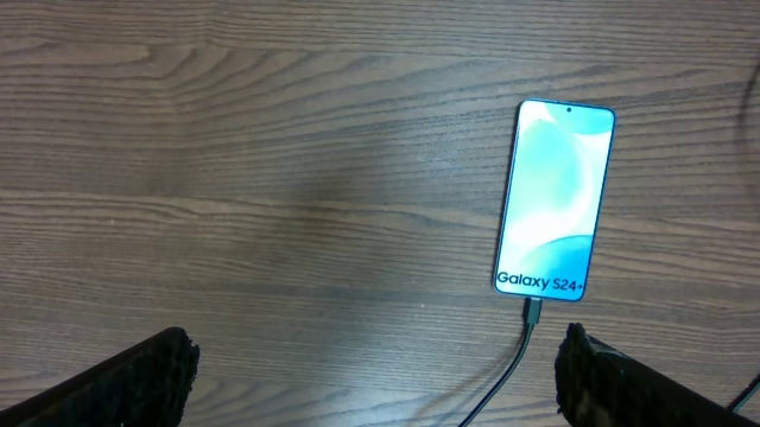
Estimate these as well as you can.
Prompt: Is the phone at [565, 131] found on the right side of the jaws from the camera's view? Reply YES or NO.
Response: YES

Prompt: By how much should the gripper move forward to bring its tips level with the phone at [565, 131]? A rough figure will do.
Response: About 23 centimetres

